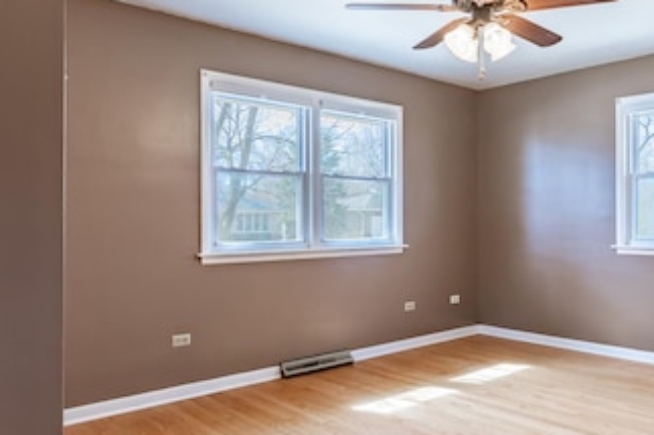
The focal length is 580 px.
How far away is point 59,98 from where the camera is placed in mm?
2495

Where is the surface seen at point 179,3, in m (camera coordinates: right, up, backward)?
(-0.92, 1.40, -4.00)

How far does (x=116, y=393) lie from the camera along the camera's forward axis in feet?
13.1

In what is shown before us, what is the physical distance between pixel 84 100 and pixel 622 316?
4.46 metres

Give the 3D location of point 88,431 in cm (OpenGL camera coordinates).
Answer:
(-135, -125, -368)

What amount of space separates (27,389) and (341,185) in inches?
122

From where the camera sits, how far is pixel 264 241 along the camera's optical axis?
183 inches

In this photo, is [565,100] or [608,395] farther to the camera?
[565,100]

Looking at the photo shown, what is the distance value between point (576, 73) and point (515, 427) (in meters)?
3.42

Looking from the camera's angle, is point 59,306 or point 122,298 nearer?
point 59,306

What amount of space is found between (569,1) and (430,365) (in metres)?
3.18

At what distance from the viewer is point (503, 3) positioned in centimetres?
292

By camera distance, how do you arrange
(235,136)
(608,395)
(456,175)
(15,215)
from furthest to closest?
1. (456,175)
2. (235,136)
3. (608,395)
4. (15,215)

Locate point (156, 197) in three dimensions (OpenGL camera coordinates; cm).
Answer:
(-110, 14, -417)

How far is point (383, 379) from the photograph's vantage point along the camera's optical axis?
4.46m

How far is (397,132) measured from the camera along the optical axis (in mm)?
5402

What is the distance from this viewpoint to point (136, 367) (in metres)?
4.07

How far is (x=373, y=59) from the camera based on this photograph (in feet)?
16.8

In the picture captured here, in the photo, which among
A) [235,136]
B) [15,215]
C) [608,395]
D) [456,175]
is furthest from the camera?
[456,175]

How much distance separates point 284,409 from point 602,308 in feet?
9.76

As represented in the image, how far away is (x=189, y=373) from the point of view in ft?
14.0

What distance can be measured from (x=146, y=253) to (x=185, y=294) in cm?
39

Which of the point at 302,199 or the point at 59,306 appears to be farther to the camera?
the point at 302,199
